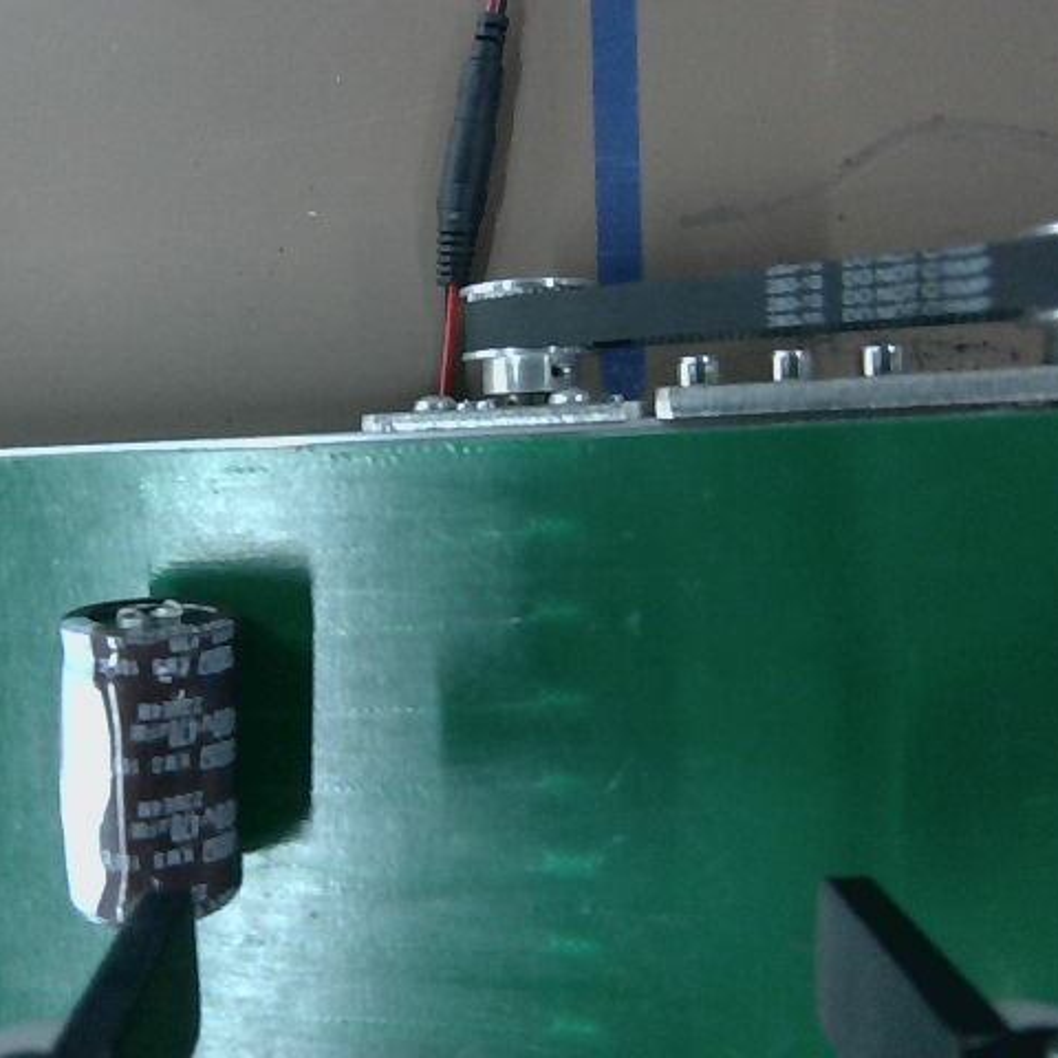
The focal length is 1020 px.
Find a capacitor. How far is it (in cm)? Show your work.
Pixel: (146, 662)
Opposite edges: (63, 763), (235, 758)
Apparent size = sqrt((235 - 63)^2 + (763 - 758)^2) = 172 px
Real size: about 3.1 cm
Distance = focal length * real size / apparent size = 1020 * 3.1 / 172 = 18.4 cm
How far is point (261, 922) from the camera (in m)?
0.197
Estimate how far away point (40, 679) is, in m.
0.207
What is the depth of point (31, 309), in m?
0.269
